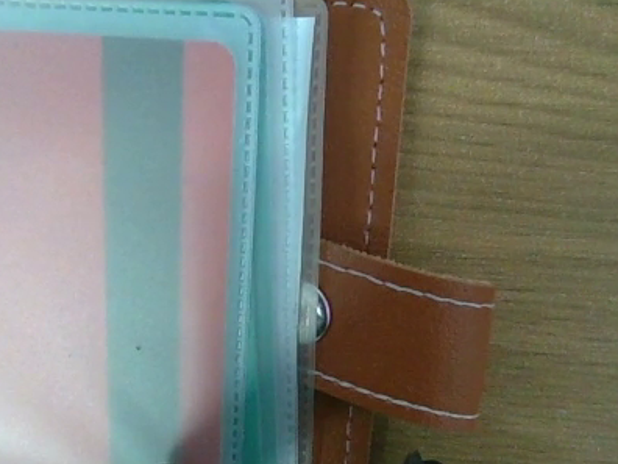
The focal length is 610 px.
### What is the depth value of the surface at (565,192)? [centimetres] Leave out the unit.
9.1

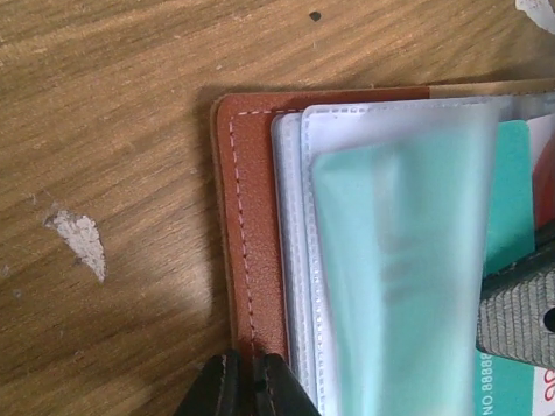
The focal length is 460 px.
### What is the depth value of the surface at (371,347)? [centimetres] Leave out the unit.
10.0

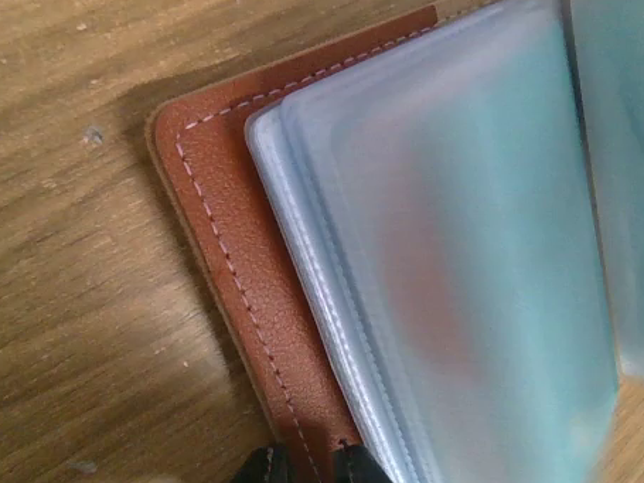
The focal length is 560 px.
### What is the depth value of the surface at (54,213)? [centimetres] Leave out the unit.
7.3

